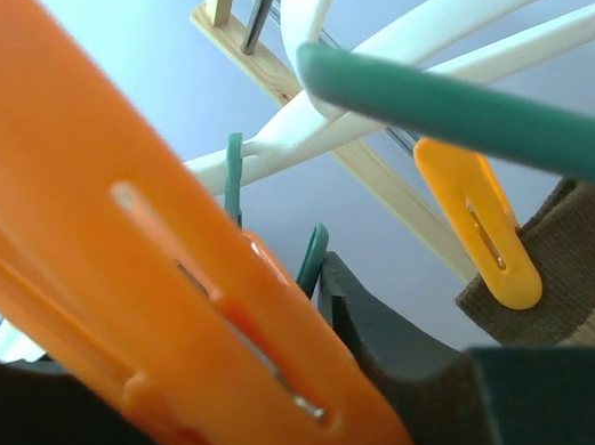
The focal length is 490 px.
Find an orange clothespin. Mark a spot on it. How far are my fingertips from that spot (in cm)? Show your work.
Where the fingertips would meet: at (271, 266), depth ≈ 14.9 cm
Orange clothespin: at (154, 261), depth ≈ 5.2 cm
Forward = object depth - fingertip depth = 5.2 - 14.9 = -9.7 cm
Right of the fingertips ≈ -0.8 cm
Down from the fingertips ≈ -1.3 cm
Total distance = sqrt(forward^2 + right^2 + down^2) = sqrt((-9.7)^2 + (-0.8)^2 + (-1.3)^2) = 9.8 cm
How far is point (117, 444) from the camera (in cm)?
6.1
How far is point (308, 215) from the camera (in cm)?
73.9
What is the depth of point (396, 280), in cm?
75.0
